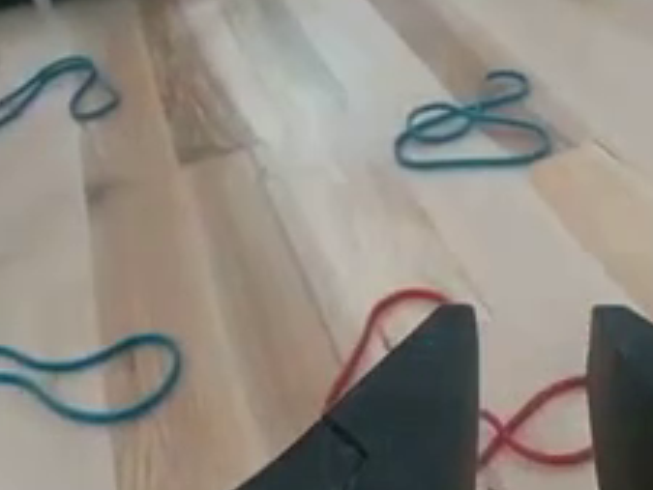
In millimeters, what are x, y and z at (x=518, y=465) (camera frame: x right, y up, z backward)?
(56, -63, -272)

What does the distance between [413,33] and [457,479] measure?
1.517 feet

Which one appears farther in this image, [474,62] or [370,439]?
[474,62]

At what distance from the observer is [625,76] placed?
433 millimetres

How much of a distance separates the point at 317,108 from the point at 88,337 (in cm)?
16.7

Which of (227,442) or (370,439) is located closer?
(370,439)

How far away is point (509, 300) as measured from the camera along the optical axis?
1.078 ft

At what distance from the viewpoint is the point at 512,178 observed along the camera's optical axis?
15.20 inches

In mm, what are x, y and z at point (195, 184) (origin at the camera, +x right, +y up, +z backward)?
(-57, 28, -433)

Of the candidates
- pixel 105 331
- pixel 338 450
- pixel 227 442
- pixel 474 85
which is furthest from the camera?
pixel 474 85

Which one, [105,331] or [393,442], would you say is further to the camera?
[105,331]

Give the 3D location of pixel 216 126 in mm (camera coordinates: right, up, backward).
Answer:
(-53, 59, -473)

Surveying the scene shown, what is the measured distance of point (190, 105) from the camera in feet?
1.63

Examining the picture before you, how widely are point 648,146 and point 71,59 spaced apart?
34.6cm

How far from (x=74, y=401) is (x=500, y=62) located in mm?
261

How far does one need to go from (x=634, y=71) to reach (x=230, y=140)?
7.74 inches

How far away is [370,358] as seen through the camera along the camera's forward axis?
0.32 metres

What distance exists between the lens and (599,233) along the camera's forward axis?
0.34 metres

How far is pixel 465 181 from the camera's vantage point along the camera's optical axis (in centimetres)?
39.1

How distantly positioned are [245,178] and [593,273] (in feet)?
0.56

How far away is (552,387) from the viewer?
29.2 centimetres

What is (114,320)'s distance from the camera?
0.37 meters

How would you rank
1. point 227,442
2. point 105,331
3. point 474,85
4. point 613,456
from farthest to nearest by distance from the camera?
1. point 474,85
2. point 105,331
3. point 227,442
4. point 613,456
